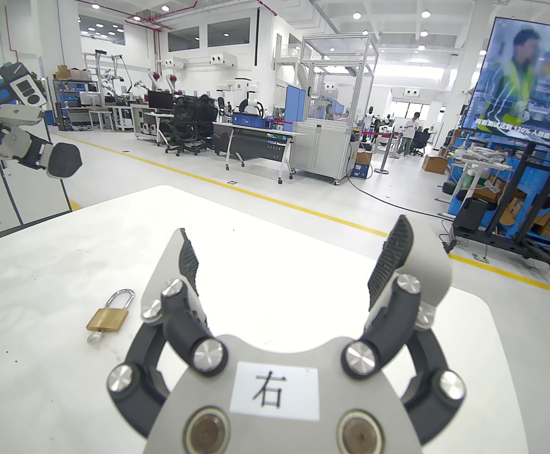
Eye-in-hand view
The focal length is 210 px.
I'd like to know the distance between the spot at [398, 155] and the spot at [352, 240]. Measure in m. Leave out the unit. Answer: 5.37
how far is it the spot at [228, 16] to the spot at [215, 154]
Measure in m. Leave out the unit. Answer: 4.62
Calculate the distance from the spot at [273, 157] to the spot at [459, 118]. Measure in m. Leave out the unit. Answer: 5.11
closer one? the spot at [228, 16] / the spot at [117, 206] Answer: spot at [117, 206]
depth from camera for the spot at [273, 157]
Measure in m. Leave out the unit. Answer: 3.18
